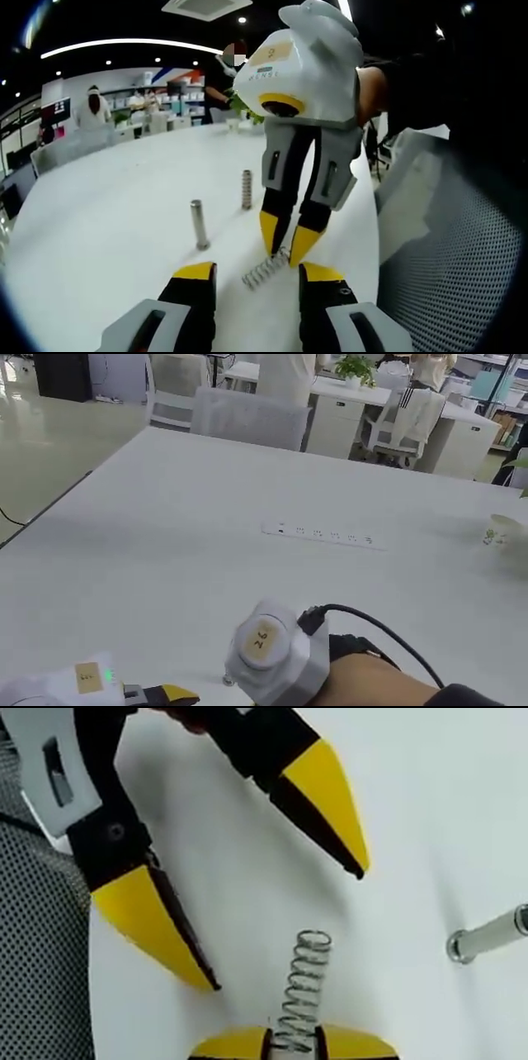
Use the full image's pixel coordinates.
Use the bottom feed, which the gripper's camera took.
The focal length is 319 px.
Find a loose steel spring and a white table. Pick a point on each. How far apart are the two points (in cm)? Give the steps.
Loose steel spring: pixel (305, 975), depth: about 13.8 cm
White table: pixel (512, 746), depth: about 17.9 cm
Offset across the image: about 22.5 cm
Depth offset = 17.9 - 13.8 = 4.1 cm
Distance = sqrt(offset across the image^2 + depth offset^2) = sqrt(22.5^2 + 4.1^2) = 22.9 cm
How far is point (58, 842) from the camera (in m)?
0.084
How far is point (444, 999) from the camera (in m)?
0.128
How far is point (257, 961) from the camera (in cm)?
14.2
